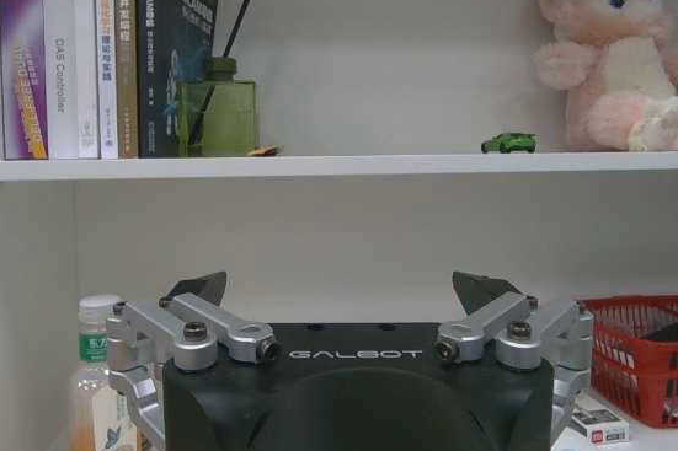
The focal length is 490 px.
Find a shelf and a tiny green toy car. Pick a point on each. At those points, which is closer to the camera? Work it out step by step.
Shelf: pixel (339, 165), depth ~ 46.5 cm
Tiny green toy car: pixel (508, 143), depth ~ 55.8 cm
Comparison: 46.5 < 55.8
Closer to the camera: shelf
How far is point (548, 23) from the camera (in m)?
0.731
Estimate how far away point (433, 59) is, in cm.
71.6
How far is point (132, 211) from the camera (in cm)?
68.0
